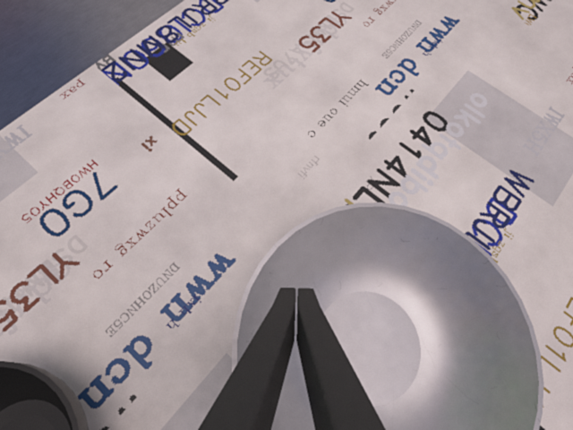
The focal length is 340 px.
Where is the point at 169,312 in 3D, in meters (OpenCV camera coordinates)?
(-0.087, 0.073, 0.259)

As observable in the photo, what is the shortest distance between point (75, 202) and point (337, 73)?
266 millimetres

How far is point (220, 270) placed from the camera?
0.890 ft

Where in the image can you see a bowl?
[405,320]

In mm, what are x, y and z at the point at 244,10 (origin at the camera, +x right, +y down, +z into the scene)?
(-44, -218, 366)

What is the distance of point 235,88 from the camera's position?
0.33 meters

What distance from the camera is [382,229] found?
254 mm

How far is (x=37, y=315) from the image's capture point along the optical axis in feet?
0.83

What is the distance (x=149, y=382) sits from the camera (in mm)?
243

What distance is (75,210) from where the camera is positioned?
0.28 metres

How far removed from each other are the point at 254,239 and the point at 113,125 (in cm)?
16.7

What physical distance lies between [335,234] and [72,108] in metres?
0.26

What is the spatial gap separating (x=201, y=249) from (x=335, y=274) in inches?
4.25

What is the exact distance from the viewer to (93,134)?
0.31 m

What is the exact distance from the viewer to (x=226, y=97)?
12.87 inches
